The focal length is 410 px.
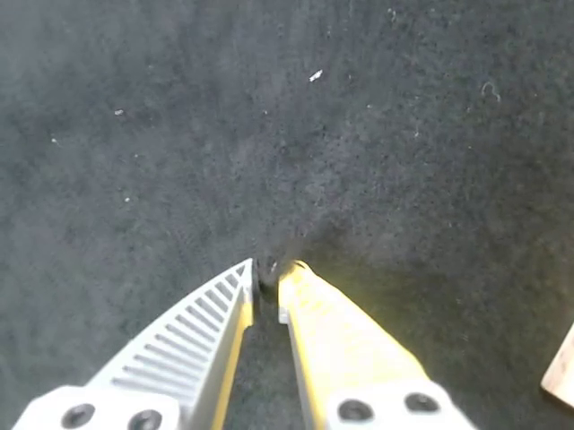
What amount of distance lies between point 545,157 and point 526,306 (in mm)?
52

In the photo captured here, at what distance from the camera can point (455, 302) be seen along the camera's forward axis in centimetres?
14.2

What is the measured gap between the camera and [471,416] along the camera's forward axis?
0.462 ft

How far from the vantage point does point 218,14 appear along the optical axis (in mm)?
144

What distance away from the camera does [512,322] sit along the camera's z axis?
14.1 centimetres

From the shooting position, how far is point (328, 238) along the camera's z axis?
143 millimetres

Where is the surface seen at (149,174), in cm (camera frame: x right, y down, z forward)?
(-4.5, -1.3, 14.4)

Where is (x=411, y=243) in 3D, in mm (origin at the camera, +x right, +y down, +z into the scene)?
(47, 12, 142)

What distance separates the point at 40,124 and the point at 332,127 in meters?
0.103

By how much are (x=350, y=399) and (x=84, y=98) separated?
0.429 feet

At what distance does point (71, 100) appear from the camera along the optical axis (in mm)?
145

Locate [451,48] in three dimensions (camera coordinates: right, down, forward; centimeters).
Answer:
(6.0, -5.6, 14.2)

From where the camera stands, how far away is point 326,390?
79mm

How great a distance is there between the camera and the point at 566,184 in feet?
0.463

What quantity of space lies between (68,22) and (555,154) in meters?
0.177

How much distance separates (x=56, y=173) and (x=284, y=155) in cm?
8.1

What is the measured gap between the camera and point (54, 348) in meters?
0.145

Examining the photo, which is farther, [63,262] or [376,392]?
[63,262]

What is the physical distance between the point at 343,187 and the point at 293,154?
0.021 metres

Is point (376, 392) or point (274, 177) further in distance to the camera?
point (274, 177)

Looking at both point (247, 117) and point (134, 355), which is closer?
point (134, 355)
